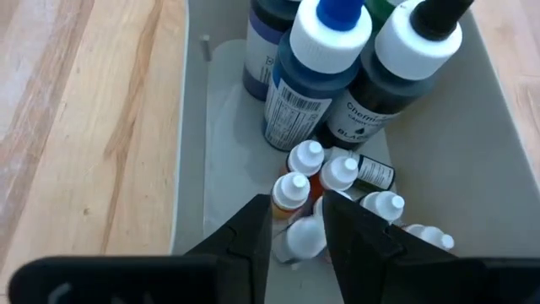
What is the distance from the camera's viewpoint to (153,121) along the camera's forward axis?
0.578ft

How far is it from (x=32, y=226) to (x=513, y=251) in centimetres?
22.8

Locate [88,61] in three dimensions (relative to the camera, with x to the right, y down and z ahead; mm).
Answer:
(-124, -63, 184)

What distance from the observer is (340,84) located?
115 millimetres

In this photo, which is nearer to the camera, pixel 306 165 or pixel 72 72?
pixel 306 165

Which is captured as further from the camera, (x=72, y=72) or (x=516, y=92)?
(x=516, y=92)

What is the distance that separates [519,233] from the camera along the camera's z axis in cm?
10.5

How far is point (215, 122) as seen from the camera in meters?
0.180

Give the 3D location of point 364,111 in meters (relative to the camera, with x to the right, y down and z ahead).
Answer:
(0.045, -0.020, 0.132)

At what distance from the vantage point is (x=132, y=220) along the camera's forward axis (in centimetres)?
15.5

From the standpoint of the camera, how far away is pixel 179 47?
0.198m

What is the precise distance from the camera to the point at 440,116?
150 millimetres

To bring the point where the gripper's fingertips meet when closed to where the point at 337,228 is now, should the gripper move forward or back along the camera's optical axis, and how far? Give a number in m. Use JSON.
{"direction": "back", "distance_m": 0.024}

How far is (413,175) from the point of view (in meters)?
0.166

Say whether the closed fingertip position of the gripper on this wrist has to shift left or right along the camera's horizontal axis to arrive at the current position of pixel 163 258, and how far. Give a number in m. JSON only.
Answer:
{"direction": "left", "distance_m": 0.025}

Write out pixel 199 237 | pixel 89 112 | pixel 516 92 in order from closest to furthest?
pixel 199 237 → pixel 89 112 → pixel 516 92

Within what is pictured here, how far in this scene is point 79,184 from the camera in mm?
158

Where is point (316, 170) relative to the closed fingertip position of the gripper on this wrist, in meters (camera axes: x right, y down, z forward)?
(0.012, -0.011, 0.024)

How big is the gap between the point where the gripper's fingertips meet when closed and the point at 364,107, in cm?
5.6

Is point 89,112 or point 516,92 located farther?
point 516,92

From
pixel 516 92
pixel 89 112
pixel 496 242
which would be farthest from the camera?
pixel 516 92

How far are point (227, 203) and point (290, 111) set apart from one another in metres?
0.068

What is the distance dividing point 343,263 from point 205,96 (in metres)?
0.135

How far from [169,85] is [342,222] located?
0.154 metres

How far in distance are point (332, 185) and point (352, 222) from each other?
6.3 cm

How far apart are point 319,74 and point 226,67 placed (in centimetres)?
10.1

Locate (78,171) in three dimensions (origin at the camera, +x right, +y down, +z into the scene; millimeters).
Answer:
(-113, 10, 160)
